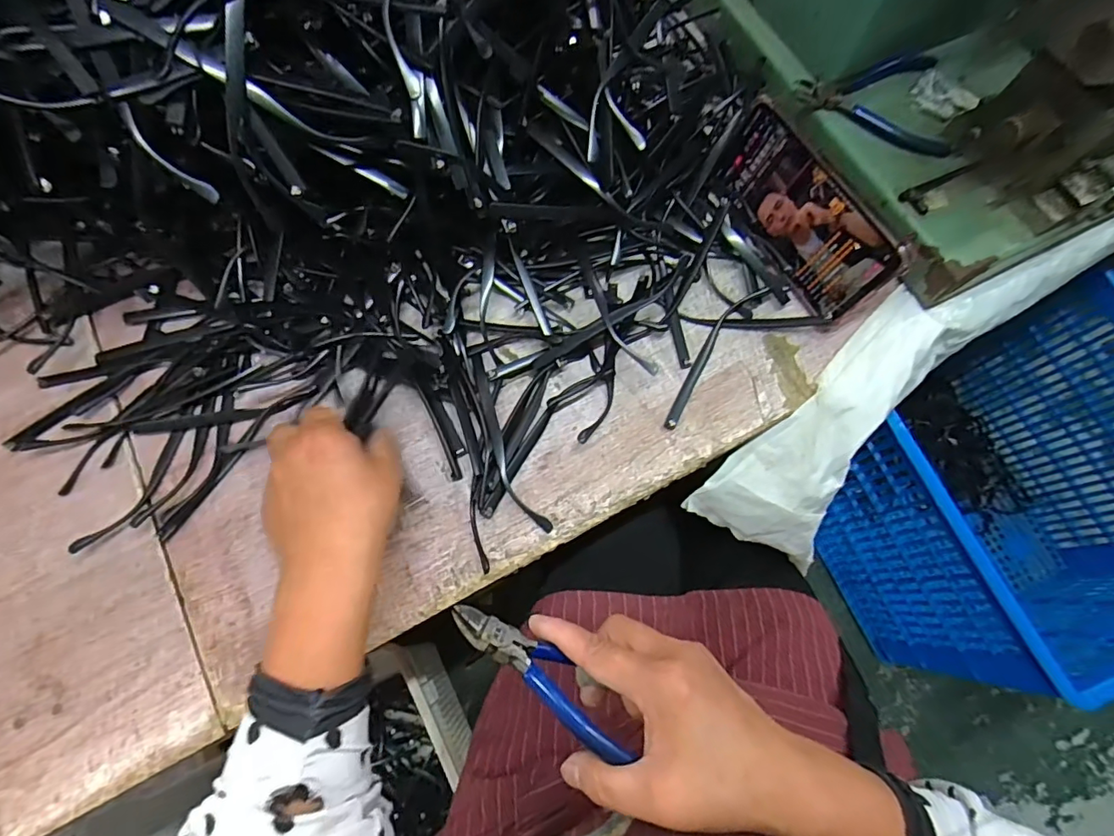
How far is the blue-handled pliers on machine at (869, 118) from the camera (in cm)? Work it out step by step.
Opposite edges: (801, 82), (952, 152)
True size ≈ 13.1 cm
Apparent size = √((952 − 801)² + (152 − 82)²) = 166 px
Focal length ≈ 540 px
Distance from the camera = focal length × true size / apparent size = 540 × 13.1 / 166 = 42.6 cm
